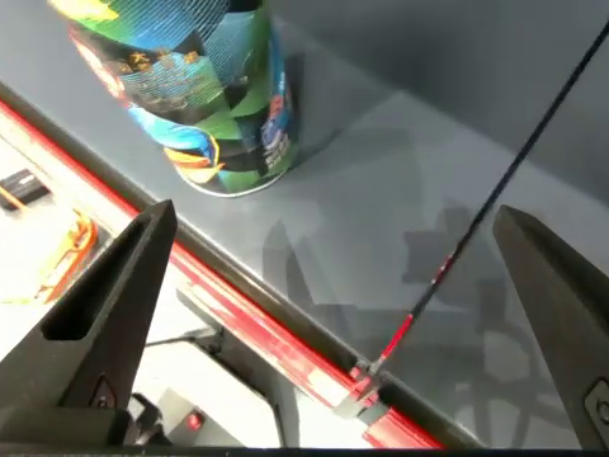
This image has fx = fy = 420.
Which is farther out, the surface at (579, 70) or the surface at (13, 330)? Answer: Probably the surface at (13, 330).
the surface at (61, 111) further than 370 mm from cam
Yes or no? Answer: No.
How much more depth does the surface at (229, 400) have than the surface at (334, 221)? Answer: That's about 713 mm.
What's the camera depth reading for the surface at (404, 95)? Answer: It's 218 mm away.
